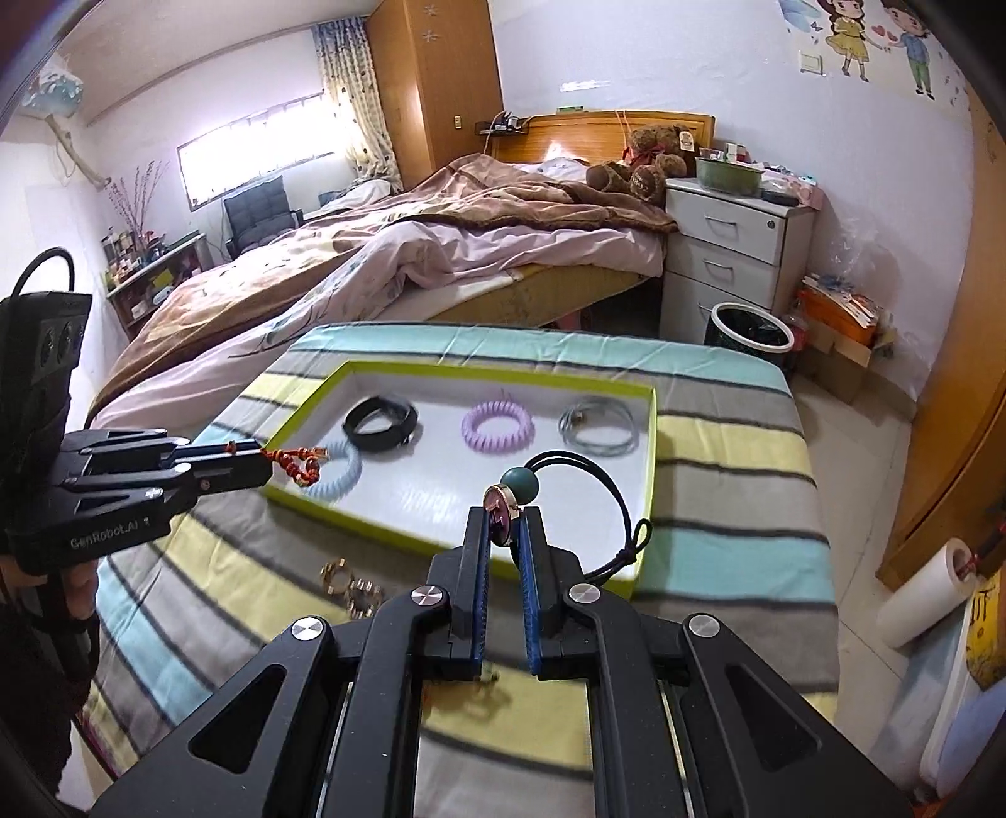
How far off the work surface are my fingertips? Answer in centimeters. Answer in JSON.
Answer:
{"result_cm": 9.0}
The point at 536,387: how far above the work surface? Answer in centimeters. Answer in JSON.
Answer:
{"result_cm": 1.9}
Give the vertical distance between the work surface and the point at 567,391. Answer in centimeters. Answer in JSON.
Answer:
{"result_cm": 1.8}
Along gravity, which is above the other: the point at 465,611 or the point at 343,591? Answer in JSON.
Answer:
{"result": "point at 465,611"}
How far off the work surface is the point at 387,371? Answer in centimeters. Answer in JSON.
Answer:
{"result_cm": 2.0}
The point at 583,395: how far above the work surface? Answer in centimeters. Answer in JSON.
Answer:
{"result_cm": 1.7}
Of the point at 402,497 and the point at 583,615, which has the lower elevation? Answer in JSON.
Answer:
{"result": "point at 402,497"}
